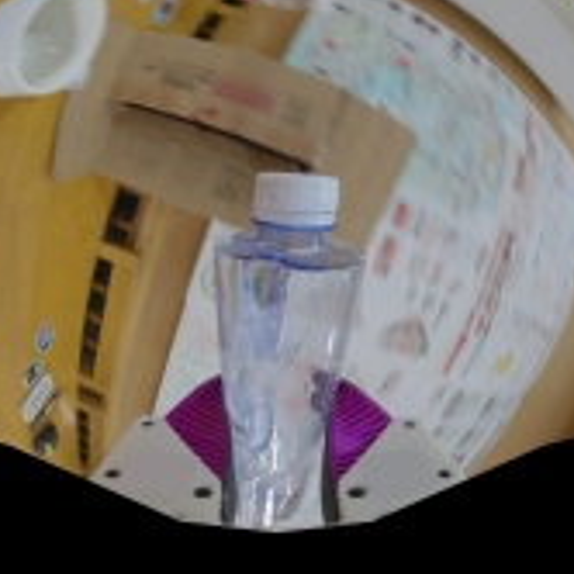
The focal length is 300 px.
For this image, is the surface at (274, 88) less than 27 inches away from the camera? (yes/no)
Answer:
yes
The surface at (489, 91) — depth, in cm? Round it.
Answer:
51 centimetres
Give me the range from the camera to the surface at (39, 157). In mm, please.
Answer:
224 millimetres
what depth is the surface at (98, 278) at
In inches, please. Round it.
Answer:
22 inches
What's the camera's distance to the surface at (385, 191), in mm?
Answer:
363 millimetres
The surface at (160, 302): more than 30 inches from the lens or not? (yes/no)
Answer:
no
